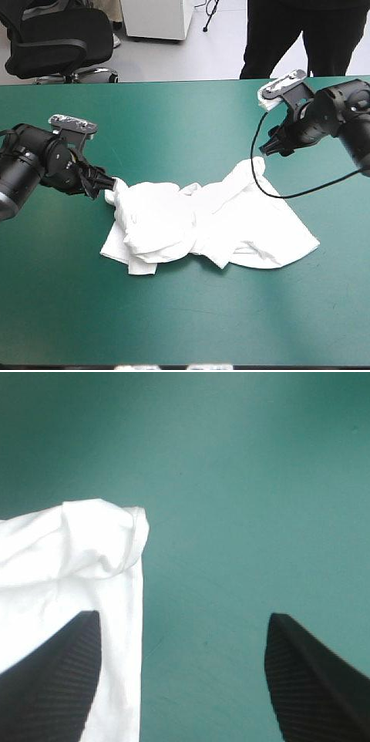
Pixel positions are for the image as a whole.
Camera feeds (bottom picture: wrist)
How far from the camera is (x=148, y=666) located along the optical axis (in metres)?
0.305

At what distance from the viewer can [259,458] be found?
1.116 feet

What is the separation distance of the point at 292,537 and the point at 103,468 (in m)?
0.174

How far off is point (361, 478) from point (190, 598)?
200mm

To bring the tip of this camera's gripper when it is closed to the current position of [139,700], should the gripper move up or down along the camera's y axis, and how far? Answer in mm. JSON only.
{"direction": "down", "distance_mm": 84}

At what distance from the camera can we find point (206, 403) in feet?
1.095

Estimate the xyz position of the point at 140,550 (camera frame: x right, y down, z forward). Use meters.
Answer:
(-0.036, -0.005, 0.311)

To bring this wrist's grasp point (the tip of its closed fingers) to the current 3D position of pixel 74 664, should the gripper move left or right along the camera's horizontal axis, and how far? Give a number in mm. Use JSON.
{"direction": "left", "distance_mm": 27}

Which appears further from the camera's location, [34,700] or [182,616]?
[182,616]

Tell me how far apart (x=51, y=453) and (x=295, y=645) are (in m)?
0.267

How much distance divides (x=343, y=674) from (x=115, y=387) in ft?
0.992

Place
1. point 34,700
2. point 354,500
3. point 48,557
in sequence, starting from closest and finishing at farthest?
point 34,700
point 48,557
point 354,500

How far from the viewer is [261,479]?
13.34 inches

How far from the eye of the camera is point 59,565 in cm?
29.4

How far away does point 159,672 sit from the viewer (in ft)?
1.006

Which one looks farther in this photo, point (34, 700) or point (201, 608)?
point (201, 608)

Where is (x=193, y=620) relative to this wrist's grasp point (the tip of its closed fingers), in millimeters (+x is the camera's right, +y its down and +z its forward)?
(7, 26, 192)

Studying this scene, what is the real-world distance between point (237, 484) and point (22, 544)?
7.22 inches

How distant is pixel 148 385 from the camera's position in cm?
32.4

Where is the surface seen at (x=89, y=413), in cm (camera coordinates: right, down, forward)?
(-7.9, -12.0, 31.2)

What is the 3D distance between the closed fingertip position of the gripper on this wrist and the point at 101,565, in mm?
190

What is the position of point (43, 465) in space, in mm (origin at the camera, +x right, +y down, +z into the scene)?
(-113, -73, 301)

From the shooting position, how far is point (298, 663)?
9.6 centimetres

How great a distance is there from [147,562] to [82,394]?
150 mm

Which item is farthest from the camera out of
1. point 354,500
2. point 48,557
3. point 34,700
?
point 354,500

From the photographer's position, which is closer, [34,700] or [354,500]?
[34,700]

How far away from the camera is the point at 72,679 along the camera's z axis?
96 mm
